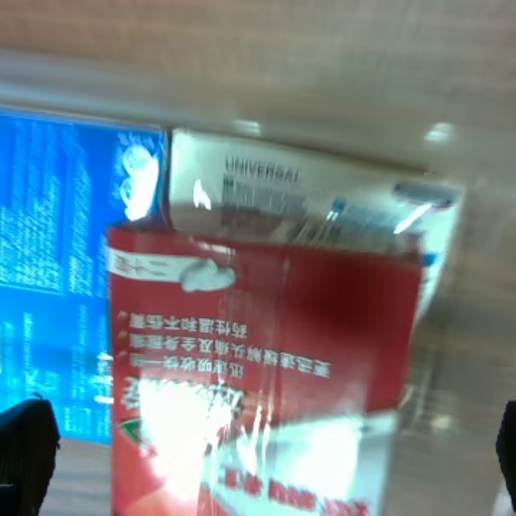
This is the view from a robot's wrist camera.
Query: Along the approach axis only, how far from the fingertips to the blue box seen at (x=35, y=178), in metres?
Result: 0.067
Query: how much to move the arm left or right and up or down so it lines up with the blue box seen at (x=35, y=178)
(Unit: metres)
Result: 0.073 to the left, 0.034 up
